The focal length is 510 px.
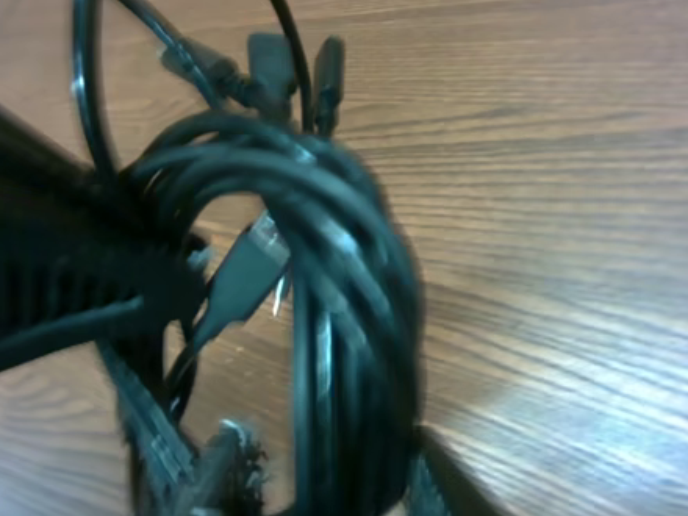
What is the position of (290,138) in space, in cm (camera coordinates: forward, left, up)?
(10.1, 1.1, 2.4)

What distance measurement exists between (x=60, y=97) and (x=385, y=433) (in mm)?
682

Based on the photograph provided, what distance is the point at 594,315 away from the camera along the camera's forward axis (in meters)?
0.26

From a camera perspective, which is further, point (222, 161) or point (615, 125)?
point (615, 125)

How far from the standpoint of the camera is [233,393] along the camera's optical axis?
33.7cm

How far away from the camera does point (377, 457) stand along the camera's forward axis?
0.09 meters

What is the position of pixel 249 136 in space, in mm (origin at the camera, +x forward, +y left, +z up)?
(104, 19, 25)

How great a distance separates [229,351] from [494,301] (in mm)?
182

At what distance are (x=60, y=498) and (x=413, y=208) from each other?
0.33m

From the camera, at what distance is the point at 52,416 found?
1.321 feet

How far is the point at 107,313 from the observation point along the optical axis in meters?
0.12

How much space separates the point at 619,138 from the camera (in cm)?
29.1

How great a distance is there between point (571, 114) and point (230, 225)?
0.25 metres

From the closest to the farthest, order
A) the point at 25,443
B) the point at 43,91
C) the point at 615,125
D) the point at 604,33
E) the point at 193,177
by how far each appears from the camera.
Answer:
1. the point at 193,177
2. the point at 615,125
3. the point at 604,33
4. the point at 25,443
5. the point at 43,91

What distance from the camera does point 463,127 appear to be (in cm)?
34.1

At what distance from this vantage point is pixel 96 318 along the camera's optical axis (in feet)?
0.39

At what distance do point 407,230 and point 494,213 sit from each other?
55 mm

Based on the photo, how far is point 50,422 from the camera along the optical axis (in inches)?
15.79

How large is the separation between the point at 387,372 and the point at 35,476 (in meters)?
0.42

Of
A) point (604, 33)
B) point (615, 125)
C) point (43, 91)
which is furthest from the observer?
point (43, 91)

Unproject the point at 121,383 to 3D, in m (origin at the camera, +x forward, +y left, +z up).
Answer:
(0.136, 0.060, -0.034)

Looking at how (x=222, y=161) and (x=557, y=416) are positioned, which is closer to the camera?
(x=222, y=161)

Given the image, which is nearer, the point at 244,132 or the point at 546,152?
the point at 244,132
